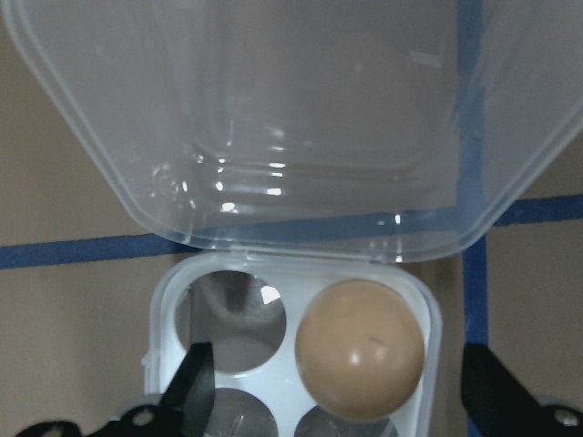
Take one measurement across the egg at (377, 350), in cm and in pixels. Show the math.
Physical size ≈ 4.1 cm
Edges: (295, 350), (424, 350)
Size in the image = 424 − 295 = 129 px
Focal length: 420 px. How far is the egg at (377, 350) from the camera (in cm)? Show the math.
Depth = focal length × physical size ÷ size in the image = 420 × 4.1 ÷ 129 = 13.3 cm
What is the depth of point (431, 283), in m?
0.180
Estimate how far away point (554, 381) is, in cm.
18.5
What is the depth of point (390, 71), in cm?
16.6
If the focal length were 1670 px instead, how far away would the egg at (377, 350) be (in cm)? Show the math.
Depth = focal length × physical size ÷ size in the image = 1670 × 4.1 ÷ 129 = 53.1 cm
